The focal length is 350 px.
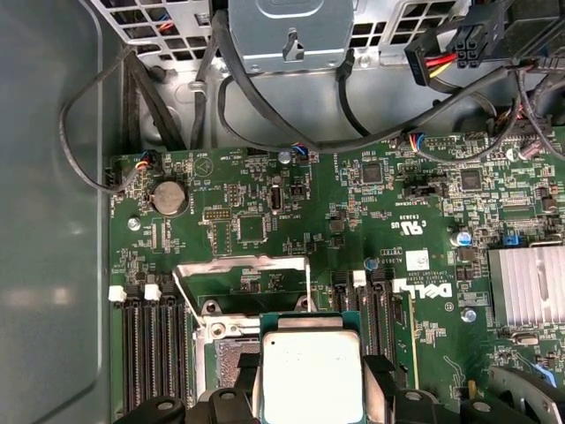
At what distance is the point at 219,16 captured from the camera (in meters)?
0.15

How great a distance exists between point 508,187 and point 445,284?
69mm

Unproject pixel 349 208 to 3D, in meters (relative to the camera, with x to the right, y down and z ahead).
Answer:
(0.040, -0.005, 0.208)

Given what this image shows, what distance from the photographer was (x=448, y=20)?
0.652 ft

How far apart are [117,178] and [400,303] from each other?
0.18 m

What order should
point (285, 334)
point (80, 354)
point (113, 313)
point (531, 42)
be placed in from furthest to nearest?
point (113, 313) → point (80, 354) → point (531, 42) → point (285, 334)

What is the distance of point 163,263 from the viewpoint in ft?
0.69

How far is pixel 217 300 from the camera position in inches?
8.14

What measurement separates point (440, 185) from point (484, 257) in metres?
0.05

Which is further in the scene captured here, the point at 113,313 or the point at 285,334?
the point at 113,313

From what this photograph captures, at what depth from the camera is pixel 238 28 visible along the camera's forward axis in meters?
0.14

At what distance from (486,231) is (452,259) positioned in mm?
26

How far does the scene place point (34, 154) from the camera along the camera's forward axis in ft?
0.53

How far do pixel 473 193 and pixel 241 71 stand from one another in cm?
15.1

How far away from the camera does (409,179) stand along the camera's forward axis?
8.19 inches

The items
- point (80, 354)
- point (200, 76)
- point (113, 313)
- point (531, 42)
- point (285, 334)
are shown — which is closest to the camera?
point (285, 334)

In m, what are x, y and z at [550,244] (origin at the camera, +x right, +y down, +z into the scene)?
(0.152, 0.016, 0.196)

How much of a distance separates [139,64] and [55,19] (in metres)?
0.05

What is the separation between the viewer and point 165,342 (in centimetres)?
20.2

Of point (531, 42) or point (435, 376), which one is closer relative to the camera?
point (531, 42)

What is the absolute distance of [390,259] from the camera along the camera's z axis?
0.670 feet

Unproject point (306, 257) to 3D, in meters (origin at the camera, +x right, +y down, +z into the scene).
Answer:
(0.014, 0.024, 0.205)
